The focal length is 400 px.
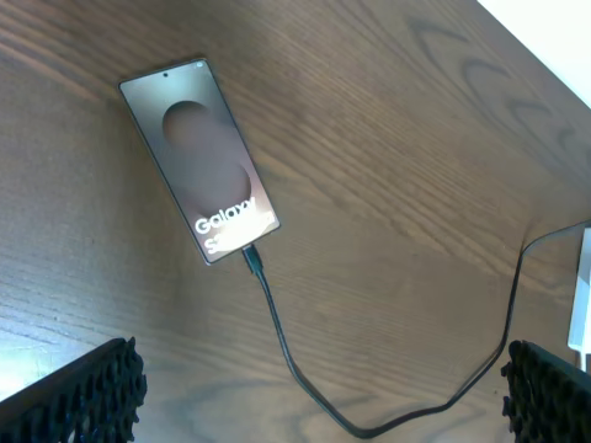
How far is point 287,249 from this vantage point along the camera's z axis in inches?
15.44

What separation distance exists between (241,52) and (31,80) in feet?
0.549

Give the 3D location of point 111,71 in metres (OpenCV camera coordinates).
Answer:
(-0.144, -0.118, 0.328)

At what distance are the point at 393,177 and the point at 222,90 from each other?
0.210m

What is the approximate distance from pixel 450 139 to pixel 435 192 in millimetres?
76

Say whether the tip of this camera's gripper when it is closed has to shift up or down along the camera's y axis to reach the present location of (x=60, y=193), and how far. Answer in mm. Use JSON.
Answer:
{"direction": "up", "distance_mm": 54}

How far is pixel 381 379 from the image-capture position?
439 millimetres

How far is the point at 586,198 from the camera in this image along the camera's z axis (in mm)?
652

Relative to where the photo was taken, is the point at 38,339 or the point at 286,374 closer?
the point at 38,339

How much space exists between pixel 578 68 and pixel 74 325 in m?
0.747

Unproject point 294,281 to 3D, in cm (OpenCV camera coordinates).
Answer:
(0.0, 5.9, 39.5)

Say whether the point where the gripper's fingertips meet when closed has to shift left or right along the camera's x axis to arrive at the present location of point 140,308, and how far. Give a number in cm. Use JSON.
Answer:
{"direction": "left", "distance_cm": 13.1}

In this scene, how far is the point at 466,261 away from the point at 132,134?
1.354ft

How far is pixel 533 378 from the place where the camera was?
0.086m

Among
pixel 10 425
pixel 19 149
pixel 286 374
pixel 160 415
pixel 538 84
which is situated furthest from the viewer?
pixel 538 84

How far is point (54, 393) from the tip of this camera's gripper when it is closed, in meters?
0.054

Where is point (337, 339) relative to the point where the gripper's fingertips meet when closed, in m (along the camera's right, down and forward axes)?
(0.037, 0.089, 0.320)

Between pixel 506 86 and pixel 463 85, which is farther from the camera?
pixel 506 86

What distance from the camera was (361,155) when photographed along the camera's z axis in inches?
17.08

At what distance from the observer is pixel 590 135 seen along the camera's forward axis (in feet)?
2.174

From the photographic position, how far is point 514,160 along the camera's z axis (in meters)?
0.560

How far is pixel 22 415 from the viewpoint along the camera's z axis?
0.066 meters

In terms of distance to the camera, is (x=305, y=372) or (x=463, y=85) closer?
(x=305, y=372)

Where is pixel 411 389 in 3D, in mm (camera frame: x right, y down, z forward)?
(138, 198, 459)

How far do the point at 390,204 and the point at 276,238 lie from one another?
0.147 metres

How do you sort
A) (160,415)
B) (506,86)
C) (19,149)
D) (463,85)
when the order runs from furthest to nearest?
(506,86)
(463,85)
(160,415)
(19,149)

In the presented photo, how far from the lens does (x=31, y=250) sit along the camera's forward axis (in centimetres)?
30.2
